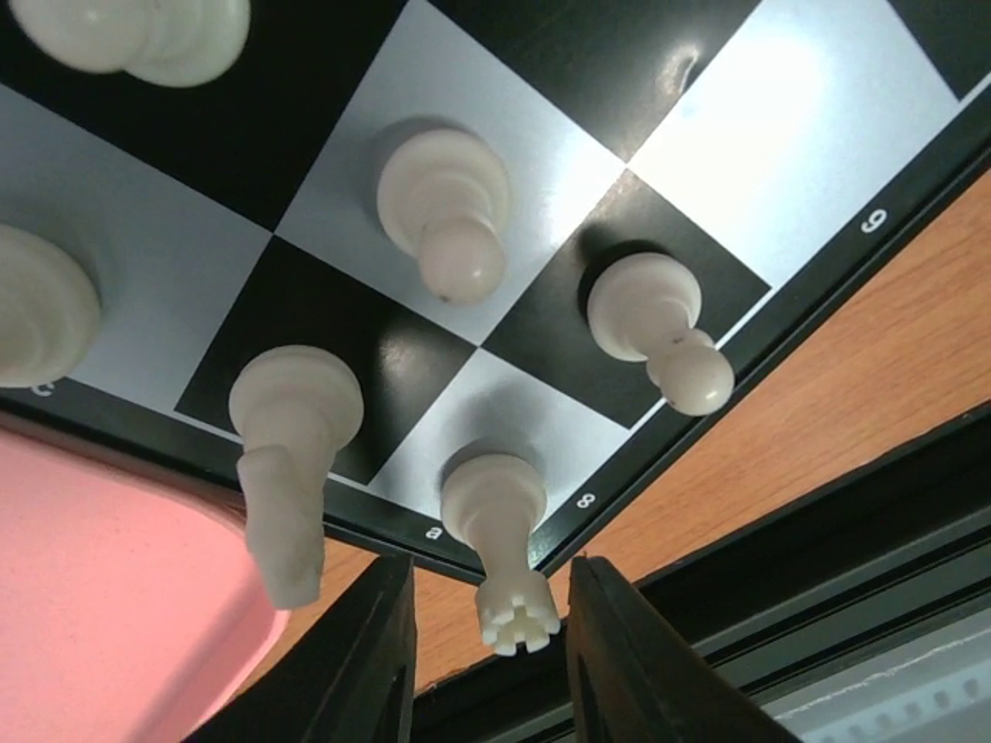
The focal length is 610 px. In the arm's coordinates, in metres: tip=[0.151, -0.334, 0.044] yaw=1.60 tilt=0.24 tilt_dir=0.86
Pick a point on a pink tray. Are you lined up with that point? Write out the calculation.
Pink tray: pixel (140, 618)
Going straight down, the gripper lands at: (494, 592)
Error right in the picture ≈ -0.072 m
Error up in the picture ≈ -0.035 m
Picture right, in the arm's axes = (cos(yaw), sin(yaw)) = (cos(1.60), sin(1.60)) = (-0.029, 1.000)
Picture up, in the arm's axes = (-sin(yaw), cos(yaw)) = (-1.000, -0.029)
Move = error right * picture right + error up * picture up = -0.072 * (-0.029, 1.000) + (-0.035) * (-1.000, -0.029) = (0.037, -0.071) m
Target = tip + move = (0.151, -0.334) + (0.037, -0.071) = (0.188, -0.405) m
Distance to move = sqrt(0.037^2 + (-0.071)^2) = 0.080 m
Lined up (within 0.02 m)? 0.080 >= 0.02, so no
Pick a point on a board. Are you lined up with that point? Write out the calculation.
Board: pixel (771, 140)
Going straight down, the gripper lands at: (494, 592)
Error right in the picture ≈ 0.039 m
Error up in the picture ≈ 0.063 m
Picture right, in the arm's axes = (cos(yaw), sin(yaw)) = (cos(1.60), sin(1.60)) = (-0.029, 1.000)
Picture up, in the arm's axes = (-sin(yaw), cos(yaw)) = (-1.000, -0.029)
Move = error right * picture right + error up * picture up = 0.039 * (-0.029, 1.000) + 0.063 * (-1.000, -0.029) = (-0.064, 0.037) m
Target = tip + move = (0.151, -0.334) + (-0.064, 0.037) = (0.087, -0.297) m
Distance to move = sqrt((-0.064)^2 + 0.037^2) = 0.074 m
Lined up (within 0.02 m)? 0.074 >= 0.02, so no
